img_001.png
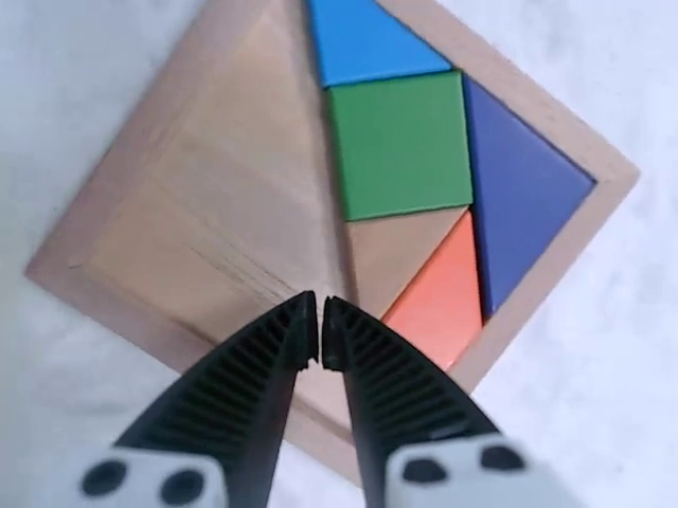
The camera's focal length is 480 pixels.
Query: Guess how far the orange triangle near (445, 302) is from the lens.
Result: 132 millimetres.
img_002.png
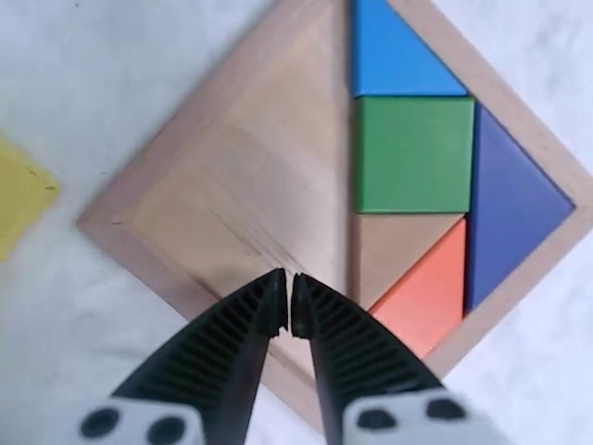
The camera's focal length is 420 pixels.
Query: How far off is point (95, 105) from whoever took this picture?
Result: 128 millimetres.
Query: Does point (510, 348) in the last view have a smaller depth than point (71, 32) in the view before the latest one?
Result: No.
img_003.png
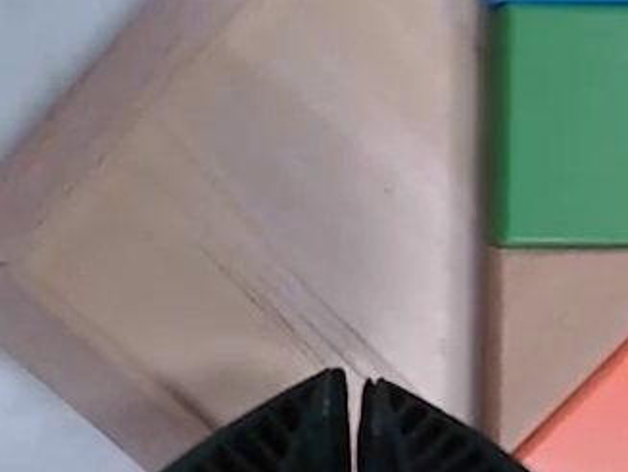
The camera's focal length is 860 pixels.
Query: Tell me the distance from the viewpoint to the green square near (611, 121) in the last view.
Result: 125 millimetres.
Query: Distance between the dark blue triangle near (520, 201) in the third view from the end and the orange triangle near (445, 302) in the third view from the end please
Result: 34 millimetres.
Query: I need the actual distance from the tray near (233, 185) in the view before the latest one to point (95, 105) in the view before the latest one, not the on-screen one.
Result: 48 millimetres.
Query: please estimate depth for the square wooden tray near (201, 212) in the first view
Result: 133 millimetres.
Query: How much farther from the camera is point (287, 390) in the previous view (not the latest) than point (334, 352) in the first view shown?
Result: 24 millimetres.
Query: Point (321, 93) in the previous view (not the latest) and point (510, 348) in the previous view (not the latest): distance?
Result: 109 millimetres.
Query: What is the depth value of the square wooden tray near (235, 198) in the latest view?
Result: 134 millimetres.
